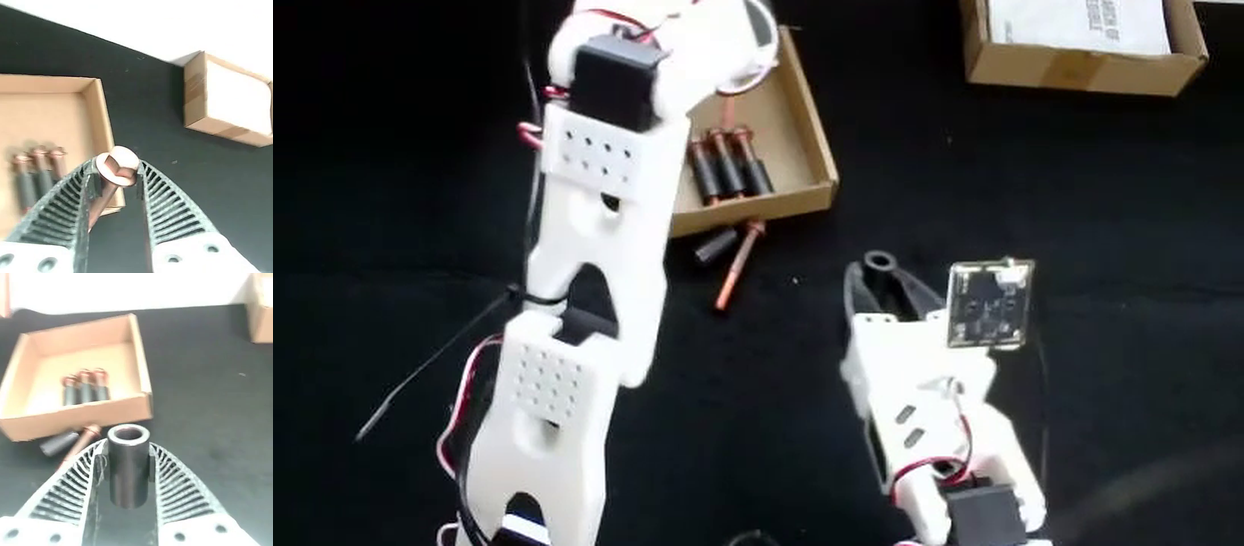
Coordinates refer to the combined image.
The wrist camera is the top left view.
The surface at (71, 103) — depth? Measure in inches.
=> 12.2 inches
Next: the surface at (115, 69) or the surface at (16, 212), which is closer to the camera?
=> the surface at (16, 212)
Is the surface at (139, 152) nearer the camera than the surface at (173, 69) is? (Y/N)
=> Y
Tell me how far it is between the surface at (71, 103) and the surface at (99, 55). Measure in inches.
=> 3.5 inches
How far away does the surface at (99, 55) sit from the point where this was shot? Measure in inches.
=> 14.0 inches
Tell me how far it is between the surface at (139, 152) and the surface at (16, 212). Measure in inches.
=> 6.2 inches
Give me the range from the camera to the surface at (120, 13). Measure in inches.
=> 12.9 inches
